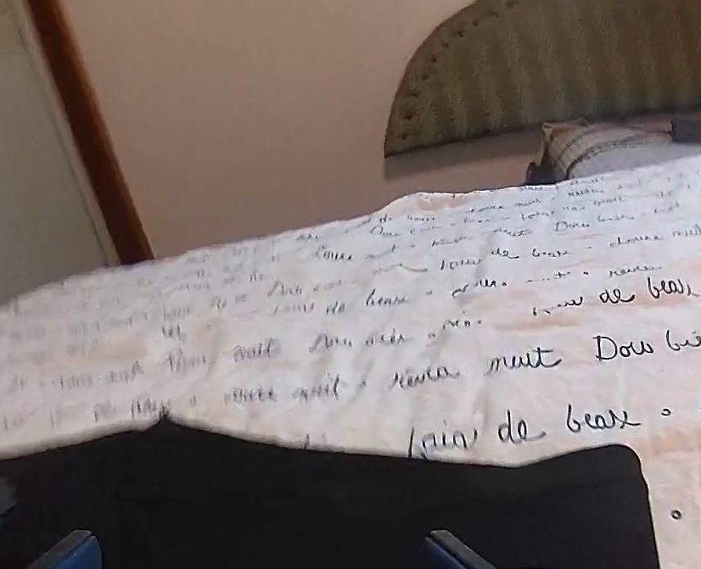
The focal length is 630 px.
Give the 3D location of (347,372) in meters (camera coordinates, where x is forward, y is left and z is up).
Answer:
(0.404, 0.002, -0.057)

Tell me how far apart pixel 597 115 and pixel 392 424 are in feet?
4.002

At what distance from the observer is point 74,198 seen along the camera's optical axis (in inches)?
61.26

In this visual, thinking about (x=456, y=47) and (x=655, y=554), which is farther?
(x=456, y=47)

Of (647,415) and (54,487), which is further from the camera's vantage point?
(54,487)

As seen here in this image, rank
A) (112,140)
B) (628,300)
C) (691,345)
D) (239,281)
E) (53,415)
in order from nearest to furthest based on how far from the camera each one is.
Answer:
(691,345) → (628,300) → (53,415) → (239,281) → (112,140)

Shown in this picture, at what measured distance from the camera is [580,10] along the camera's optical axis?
1.249 metres

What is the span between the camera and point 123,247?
1714mm

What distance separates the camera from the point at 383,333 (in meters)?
0.447

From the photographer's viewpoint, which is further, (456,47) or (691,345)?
(456,47)

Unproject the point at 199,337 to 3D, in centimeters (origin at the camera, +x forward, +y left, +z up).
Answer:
(52.6, 12.8, -4.4)

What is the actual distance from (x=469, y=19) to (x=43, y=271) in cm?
114.6

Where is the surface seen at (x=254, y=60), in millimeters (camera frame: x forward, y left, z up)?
(1499, 223, 566)

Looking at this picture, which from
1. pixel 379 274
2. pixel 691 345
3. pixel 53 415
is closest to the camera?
pixel 691 345

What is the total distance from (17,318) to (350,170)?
950 millimetres

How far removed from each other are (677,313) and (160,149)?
4.967 feet

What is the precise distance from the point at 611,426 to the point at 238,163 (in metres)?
1.445

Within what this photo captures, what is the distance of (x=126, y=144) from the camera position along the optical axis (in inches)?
65.06

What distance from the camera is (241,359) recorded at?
1.520 feet

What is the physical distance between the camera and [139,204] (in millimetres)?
1714

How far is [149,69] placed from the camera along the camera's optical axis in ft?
5.115

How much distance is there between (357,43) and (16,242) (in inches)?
36.11

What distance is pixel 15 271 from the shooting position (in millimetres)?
1290
